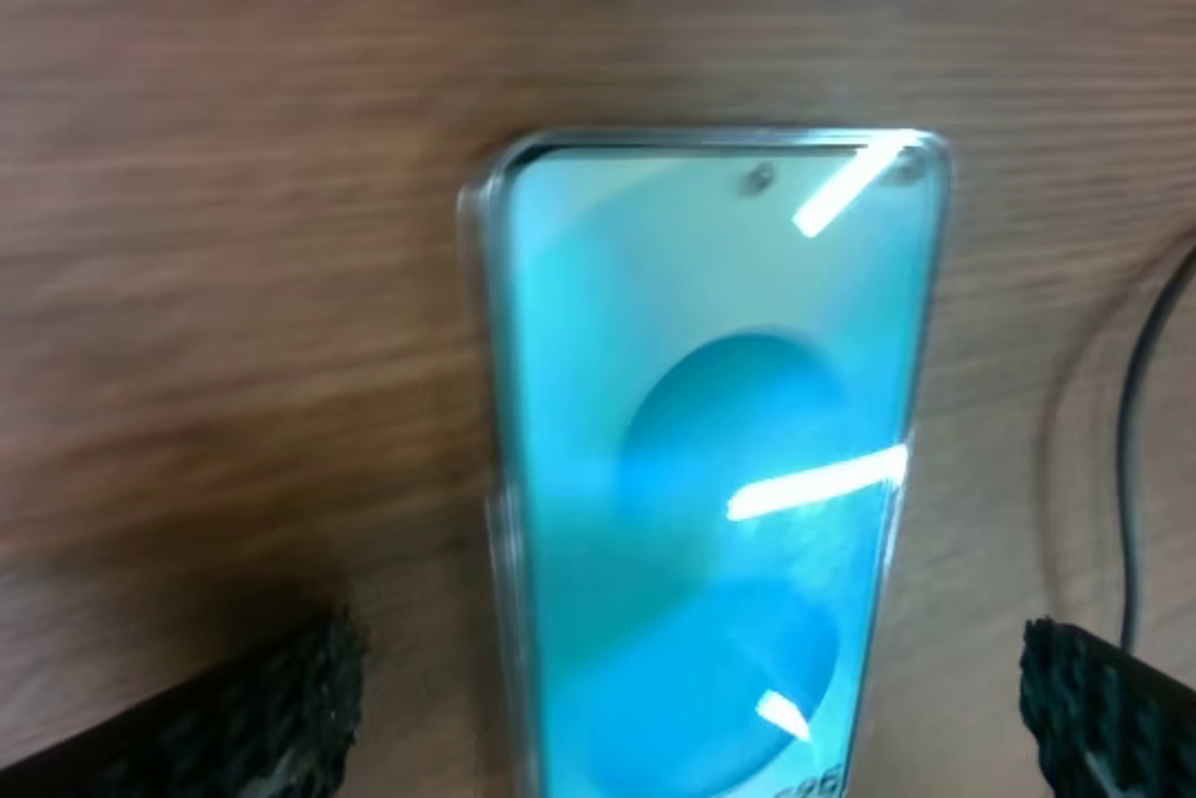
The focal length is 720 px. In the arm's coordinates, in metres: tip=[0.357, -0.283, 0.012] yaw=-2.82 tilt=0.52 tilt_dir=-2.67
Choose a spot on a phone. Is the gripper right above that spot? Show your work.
Phone: pixel (714, 256)
Spot straight below the gripper: (631, 572)
Offset right in the image: about 0.013 m
Offset up in the image: about 0.049 m
Image right, in the arm's axes = (cos(yaw), sin(yaw)) = (cos(-2.82), sin(-2.82)) = (-0.949, -0.316)
Image up, in the arm's axes = (-sin(yaw), cos(yaw)) = (0.316, -0.949)
Move = offset right * image right + offset up * image up = 0.013 * (-0.949, -0.316) + 0.049 * (0.316, -0.949) = (0.003, -0.051) m
Target = tip + move = (0.357, -0.283) + (0.003, -0.051) = (0.360, -0.334) m
Distance to move = sqrt(0.003^2 + (-0.051)^2) = 0.051 m
Lined up (within 0.02 m)? 0.051 >= 0.02, so no
